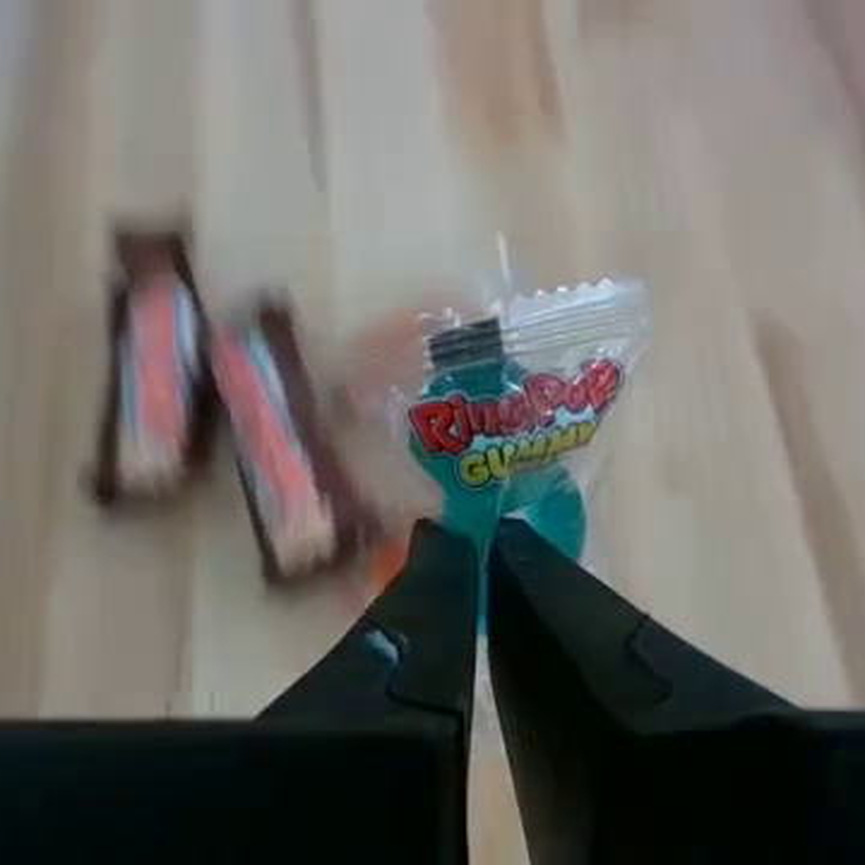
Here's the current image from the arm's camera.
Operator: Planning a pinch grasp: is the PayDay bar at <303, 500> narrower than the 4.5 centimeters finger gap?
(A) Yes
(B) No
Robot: (A)
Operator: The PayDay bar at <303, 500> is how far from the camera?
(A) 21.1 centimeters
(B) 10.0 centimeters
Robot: (A)
